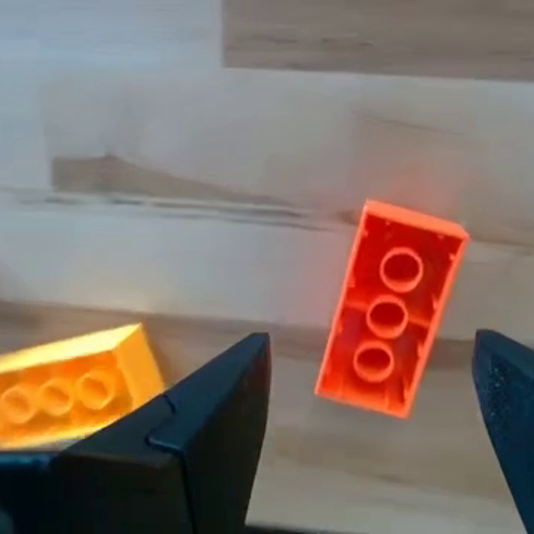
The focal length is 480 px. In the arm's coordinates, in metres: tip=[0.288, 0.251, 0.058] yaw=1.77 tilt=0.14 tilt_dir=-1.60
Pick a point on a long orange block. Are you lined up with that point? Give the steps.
Long orange block: at (408, 244)
Spot straight below the gripper: (382, 288)
Gap right in the image ≈ 0.007 m
Gap up in the image ≈ 0.013 m
Image right, in the arm's axes = (cos(yaw), sin(yaw)) = (cos(1.77), sin(1.77)) = (-0.198, 0.980)
Image up, in the arm's axes = (-sin(yaw), cos(yaw)) = (-0.980, -0.198)
Move = gap right · image right + gap up · image up = 0.007 · (-0.198, 0.980) + 0.013 · (-0.980, -0.198) = (-0.014, 0.004) m
Target = tip + move = (0.288, 0.251) + (-0.014, 0.004) = (0.274, 0.255) m
Distance to move = √((-0.014)² + 0.004²) = 0.015 m
Lined up (within 0.02 m)? 0.015 < 0.02, so yes
